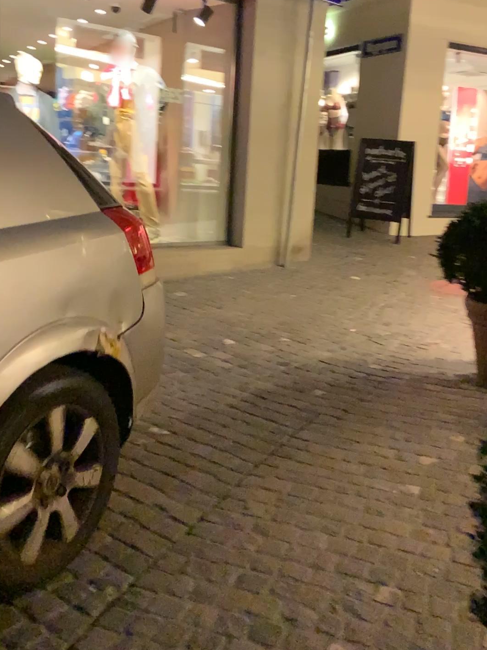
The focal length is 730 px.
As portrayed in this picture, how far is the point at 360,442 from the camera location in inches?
125

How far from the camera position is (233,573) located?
2216 millimetres

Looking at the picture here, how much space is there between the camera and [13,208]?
1.92m

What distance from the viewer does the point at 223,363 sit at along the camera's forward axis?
4.23 metres

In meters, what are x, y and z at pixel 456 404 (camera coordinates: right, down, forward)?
(1.06, 0.39, 3.61)

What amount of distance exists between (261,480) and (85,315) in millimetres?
1079

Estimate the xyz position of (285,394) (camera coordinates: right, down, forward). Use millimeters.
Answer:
(215, 354, 3766)

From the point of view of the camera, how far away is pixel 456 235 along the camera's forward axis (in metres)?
3.72

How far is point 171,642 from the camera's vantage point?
1916 millimetres

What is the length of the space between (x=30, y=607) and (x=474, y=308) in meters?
2.60

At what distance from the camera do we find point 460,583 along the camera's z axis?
2.16m

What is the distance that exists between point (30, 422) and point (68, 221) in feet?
1.84

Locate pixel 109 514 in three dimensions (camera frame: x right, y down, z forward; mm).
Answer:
(-449, 636, 2510)

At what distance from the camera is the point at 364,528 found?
2477mm

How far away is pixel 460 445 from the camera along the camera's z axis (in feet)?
10.3

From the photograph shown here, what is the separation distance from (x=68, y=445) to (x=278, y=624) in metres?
0.77
